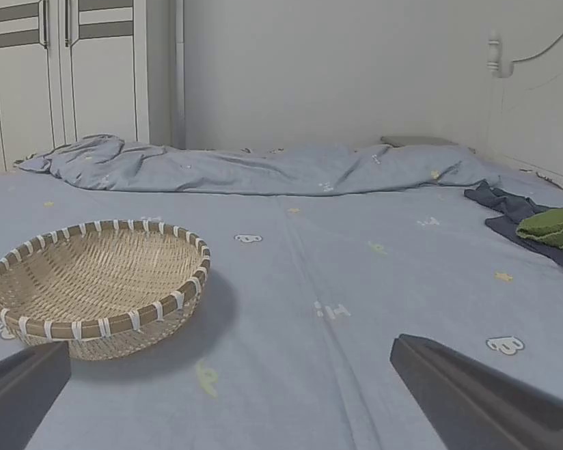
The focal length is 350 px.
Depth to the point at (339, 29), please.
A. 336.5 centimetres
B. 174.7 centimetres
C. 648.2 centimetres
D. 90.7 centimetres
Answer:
B. 174.7 centimetres
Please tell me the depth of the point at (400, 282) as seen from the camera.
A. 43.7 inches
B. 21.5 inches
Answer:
B. 21.5 inches
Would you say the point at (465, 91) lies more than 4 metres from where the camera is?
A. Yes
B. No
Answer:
B. No
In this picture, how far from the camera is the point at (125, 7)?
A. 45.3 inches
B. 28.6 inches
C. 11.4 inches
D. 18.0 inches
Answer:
A. 45.3 inches
